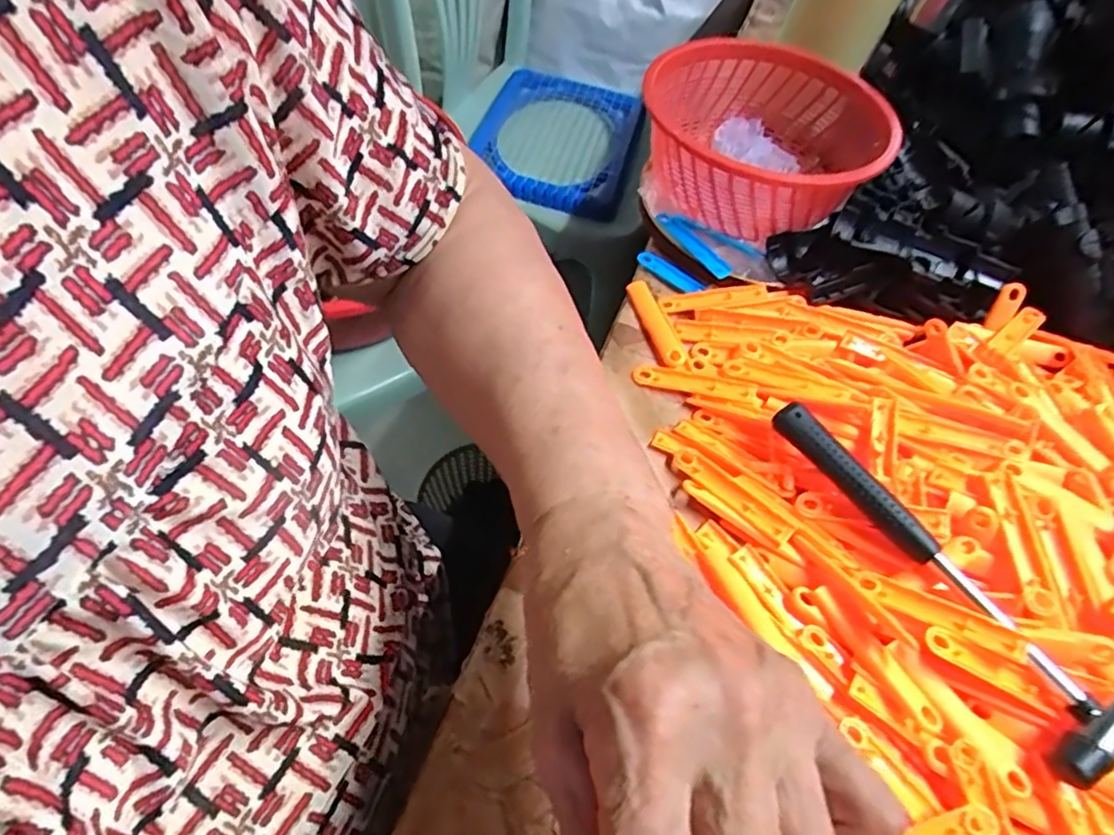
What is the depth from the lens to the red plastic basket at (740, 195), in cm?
49.3
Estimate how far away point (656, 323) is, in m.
0.431
